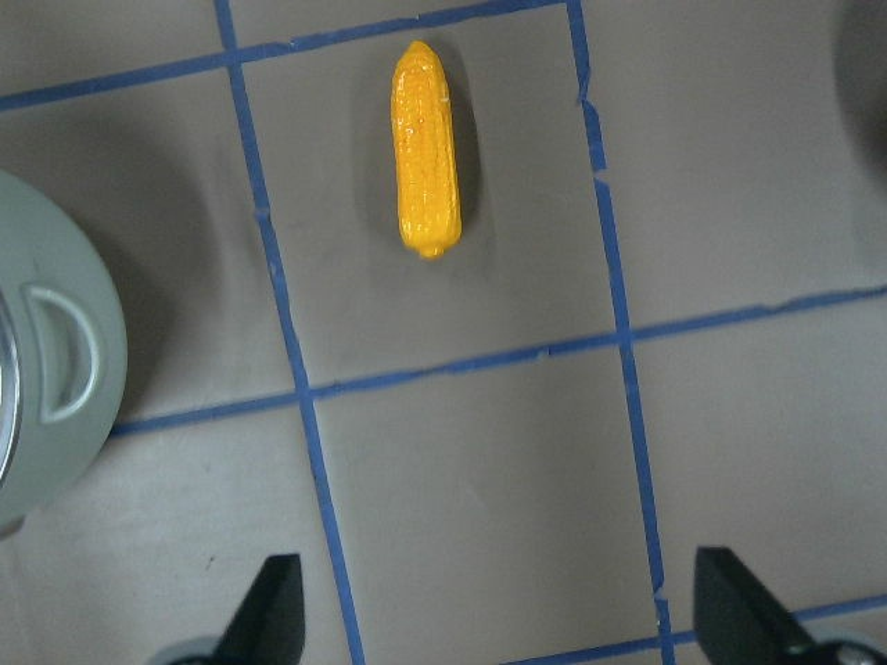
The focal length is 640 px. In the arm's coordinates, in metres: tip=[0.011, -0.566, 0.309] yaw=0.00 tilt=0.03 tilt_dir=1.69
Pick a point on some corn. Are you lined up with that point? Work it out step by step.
Corn: pixel (430, 215)
Spot straight below the gripper: (466, 387)
Gap right in the picture ≈ -0.022 m
Gap up in the picture ≈ 0.118 m
Picture right, in the arm's axes = (cos(yaw), sin(yaw)) = (cos(0.00), sin(0.00)) = (1.000, 0.000)
Picture up, in the arm's axes = (-sin(yaw), cos(yaw)) = (0.000, 1.000)
Move = gap right × picture right + gap up × picture up = -0.022 × (1.000, 0.000) + 0.118 × (0.000, 1.000) = (-0.022, 0.118) m
Target = tip + move = (0.011, -0.566) + (-0.022, 0.118) = (-0.011, -0.448) m
Distance to move = √((-0.022)² + 0.118²) = 0.120 m
Lined up (within 0.02 m)? 0.120 ≥ 0.02, so no
